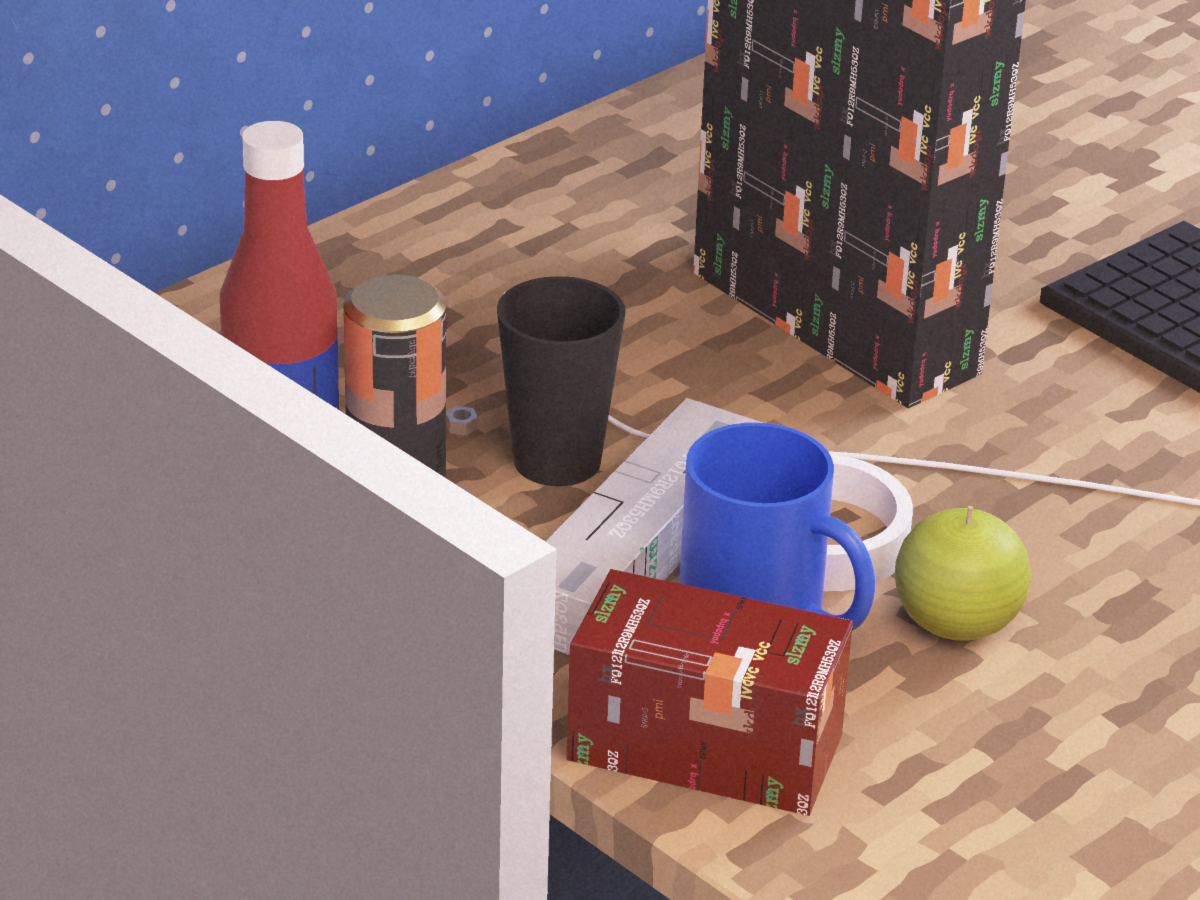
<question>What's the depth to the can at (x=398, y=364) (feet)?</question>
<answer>approx. 5.3 feet</answer>
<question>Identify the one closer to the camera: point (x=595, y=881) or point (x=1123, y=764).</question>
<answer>point (x=1123, y=764)</answer>
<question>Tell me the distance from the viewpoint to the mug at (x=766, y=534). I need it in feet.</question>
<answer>approx. 5.1 feet</answer>
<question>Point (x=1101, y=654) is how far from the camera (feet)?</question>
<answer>approx. 5.3 feet</answer>
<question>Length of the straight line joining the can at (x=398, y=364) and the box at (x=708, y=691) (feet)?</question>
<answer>approx. 0.9 feet</answer>
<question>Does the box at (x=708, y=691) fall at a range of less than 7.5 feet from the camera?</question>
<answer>yes</answer>
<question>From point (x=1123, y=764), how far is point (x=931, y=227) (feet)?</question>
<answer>approx. 1.1 feet</answer>
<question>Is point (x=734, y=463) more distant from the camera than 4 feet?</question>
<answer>yes</answer>
